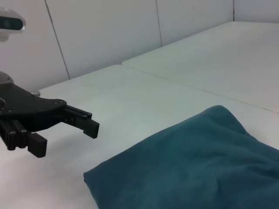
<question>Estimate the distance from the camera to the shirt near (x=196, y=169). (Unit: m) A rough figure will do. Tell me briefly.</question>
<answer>0.33 meters.</answer>
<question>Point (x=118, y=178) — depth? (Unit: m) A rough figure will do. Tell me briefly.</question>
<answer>Roughly 0.35 meters from the viewpoint.</answer>
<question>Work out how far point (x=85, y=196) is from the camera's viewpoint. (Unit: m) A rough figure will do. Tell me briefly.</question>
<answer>Depth: 0.38 meters.</answer>
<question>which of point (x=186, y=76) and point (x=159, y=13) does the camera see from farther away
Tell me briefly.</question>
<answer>Point (x=159, y=13), I'd say.</answer>
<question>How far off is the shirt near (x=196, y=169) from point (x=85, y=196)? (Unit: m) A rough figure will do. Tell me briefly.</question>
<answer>About 0.16 meters.</answer>
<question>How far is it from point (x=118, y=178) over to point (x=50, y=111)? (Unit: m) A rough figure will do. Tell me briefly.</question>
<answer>About 0.13 meters, straight-line.</answer>
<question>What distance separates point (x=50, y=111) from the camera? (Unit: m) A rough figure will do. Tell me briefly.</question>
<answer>The camera is 0.37 meters from point (x=50, y=111).</answer>
